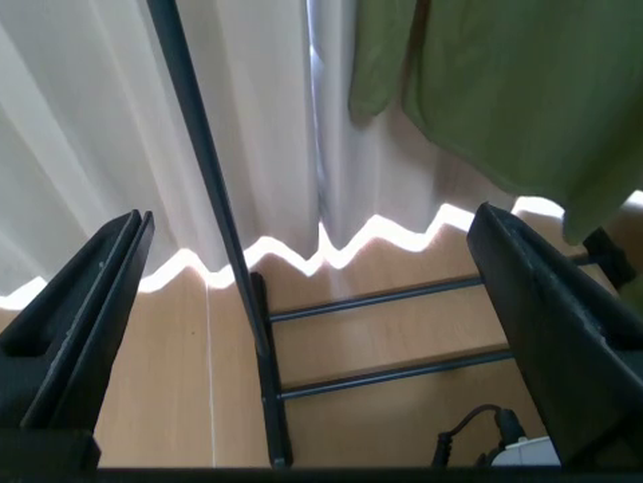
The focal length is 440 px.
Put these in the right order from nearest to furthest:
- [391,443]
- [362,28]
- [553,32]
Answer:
[553,32], [362,28], [391,443]

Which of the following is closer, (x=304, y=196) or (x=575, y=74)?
(x=575, y=74)

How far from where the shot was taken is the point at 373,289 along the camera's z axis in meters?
0.970

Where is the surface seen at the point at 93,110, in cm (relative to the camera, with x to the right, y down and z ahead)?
(-33.8, -19.4, 61.1)

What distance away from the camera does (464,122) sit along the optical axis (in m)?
0.594

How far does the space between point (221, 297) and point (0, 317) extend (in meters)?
0.525

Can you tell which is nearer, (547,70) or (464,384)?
(547,70)

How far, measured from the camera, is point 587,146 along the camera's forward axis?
0.500m

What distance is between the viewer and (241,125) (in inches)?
29.15

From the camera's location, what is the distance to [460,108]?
58.5cm

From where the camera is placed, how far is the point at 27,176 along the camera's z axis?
69.8 centimetres

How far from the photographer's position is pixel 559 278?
13.7cm

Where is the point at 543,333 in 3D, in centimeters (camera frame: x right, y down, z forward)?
(6.5, 2.7, 13.6)

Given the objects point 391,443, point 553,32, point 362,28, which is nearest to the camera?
point 553,32

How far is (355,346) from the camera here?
2.933ft

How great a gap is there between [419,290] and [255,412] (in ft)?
1.389

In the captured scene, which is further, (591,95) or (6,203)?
(6,203)

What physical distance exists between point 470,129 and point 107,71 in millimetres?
498

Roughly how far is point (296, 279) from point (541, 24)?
0.678m

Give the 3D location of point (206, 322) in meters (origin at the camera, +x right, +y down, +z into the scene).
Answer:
(-0.253, 0.177, 0.935)

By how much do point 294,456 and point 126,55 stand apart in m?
0.698

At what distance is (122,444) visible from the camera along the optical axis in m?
0.789

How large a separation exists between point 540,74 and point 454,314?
551 millimetres
